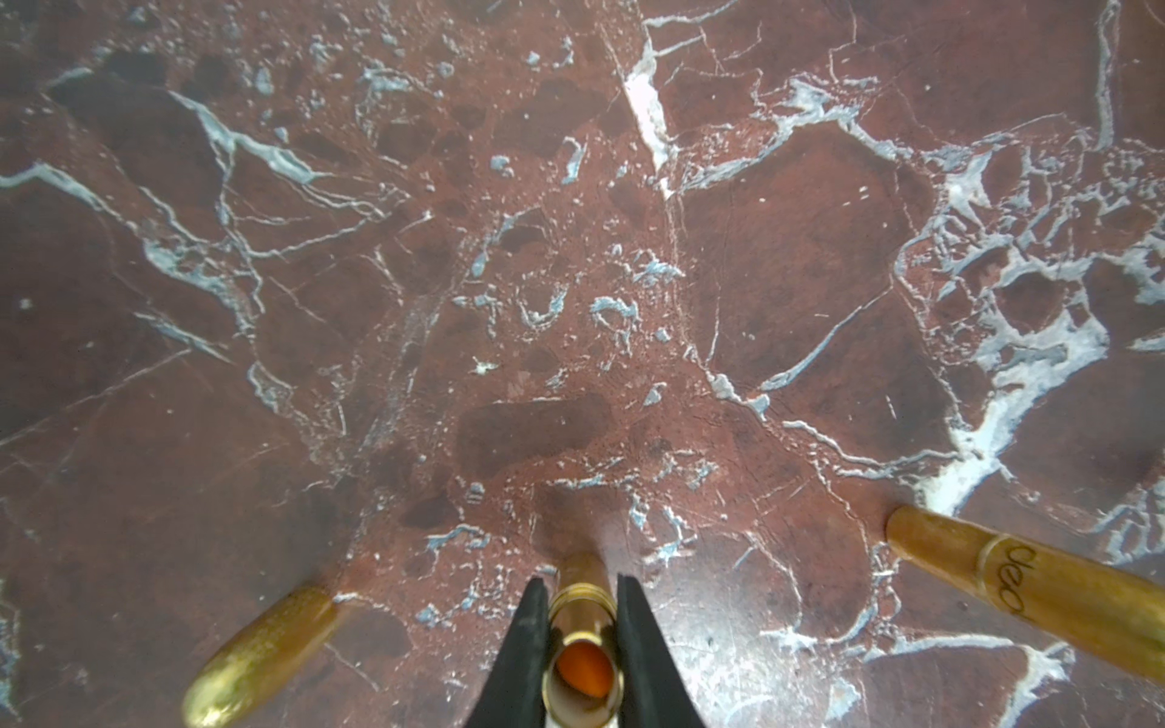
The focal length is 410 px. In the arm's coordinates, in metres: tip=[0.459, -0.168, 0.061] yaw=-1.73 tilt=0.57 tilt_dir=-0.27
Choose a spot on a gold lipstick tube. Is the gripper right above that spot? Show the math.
Gold lipstick tube: at (1050, 597)
Where the gripper would land: (582, 592)
Error right in the picture: about 0.112 m
Error up in the picture: about -0.002 m
Picture right, in the arm's axes = (cos(yaw), sin(yaw)) = (cos(-1.73), sin(-1.73)) = (-0.159, -0.987)
Picture up, in the arm's axes = (-sin(yaw), cos(yaw)) = (0.987, -0.159)
Move = error right * picture right + error up * picture up = 0.112 * (-0.159, -0.987) + (-0.002) * (0.987, -0.159) = (-0.020, -0.110) m
Goal = tip + move = (0.459, -0.168) + (-0.020, -0.110) = (0.439, -0.278) m
Length of the move = sqrt((-0.020)^2 + (-0.110)^2) = 0.112 m
Lined up (within 0.02 m)? 0.112 >= 0.02, so no
